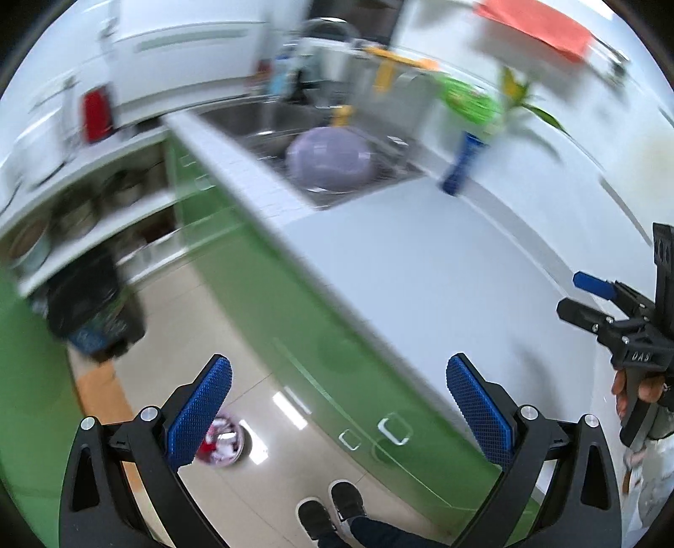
Seen from the camera, the point at (365, 372) lies at a depth of forty centimetres.
The 3D distance between the point at (365, 372) and the point at (217, 245) comes to fifty-five centimetres.
The point at (285, 289) sits forty-six centimetres from the camera.
Of the point at (166, 428) and the point at (217, 245), the one nearer the lens is the point at (166, 428).
Comparing the point at (324, 489) with the point at (413, 425), the object at greater depth is the point at (324, 489).
The camera's distance to the point at (508, 248) comes out to fifty-four centimetres.
In the real scene, the point at (166, 428) and the point at (324, 489) are separated by one hundred five centimetres, point to point.
Measured point to point, the point at (413, 425) and the point at (508, 248) are forty-eight centimetres apart.
